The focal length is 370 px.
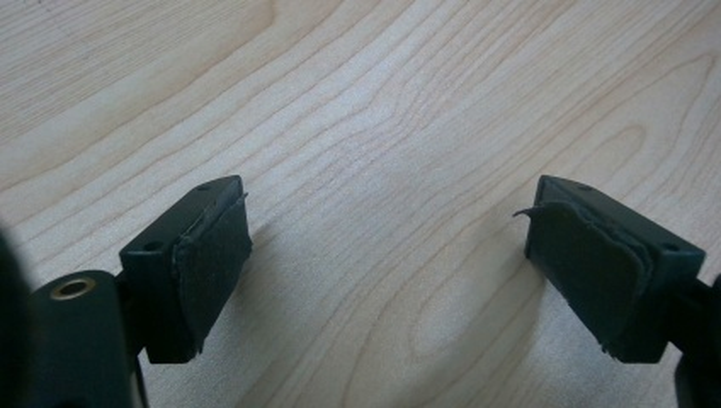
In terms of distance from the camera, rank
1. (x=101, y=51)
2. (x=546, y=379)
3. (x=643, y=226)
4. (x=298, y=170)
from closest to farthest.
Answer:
(x=643, y=226) < (x=546, y=379) < (x=298, y=170) < (x=101, y=51)

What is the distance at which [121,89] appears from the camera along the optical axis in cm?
13.0

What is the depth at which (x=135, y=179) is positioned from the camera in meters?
0.12

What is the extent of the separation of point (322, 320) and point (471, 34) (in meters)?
0.12

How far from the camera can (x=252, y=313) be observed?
3.88 inches

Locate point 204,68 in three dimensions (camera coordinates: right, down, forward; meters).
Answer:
(-0.057, -0.050, 0.135)

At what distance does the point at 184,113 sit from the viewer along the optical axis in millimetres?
126

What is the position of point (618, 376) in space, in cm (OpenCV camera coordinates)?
(6.4, 4.3, 9.2)

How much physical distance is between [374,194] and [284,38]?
0.245 ft

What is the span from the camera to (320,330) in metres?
0.10

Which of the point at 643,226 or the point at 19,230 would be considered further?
the point at 19,230

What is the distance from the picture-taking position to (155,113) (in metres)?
0.13

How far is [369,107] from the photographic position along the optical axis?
0.13 metres

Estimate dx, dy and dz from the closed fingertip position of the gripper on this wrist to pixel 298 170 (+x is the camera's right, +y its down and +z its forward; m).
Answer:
(-0.029, -0.012, 0.005)

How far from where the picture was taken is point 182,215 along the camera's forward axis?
2.92 inches

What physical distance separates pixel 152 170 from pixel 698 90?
0.19 metres

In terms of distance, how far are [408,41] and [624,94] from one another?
80 millimetres

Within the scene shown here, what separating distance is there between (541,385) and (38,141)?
168 mm

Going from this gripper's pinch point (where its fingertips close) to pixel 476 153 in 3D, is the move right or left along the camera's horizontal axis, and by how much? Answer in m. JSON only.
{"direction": "right", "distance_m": 0.028}

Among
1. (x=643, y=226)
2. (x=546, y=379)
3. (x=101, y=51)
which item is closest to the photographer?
(x=643, y=226)

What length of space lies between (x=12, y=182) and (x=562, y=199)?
15.6 cm

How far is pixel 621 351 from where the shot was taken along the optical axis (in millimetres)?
61

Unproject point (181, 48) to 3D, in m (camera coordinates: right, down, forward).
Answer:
(-0.068, -0.059, 0.139)

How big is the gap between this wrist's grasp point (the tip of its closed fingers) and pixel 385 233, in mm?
8

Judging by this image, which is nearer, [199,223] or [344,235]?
[199,223]

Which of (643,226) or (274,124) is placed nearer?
(643,226)

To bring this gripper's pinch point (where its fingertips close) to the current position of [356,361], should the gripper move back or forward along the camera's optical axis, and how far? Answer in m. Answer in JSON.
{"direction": "back", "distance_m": 0.018}
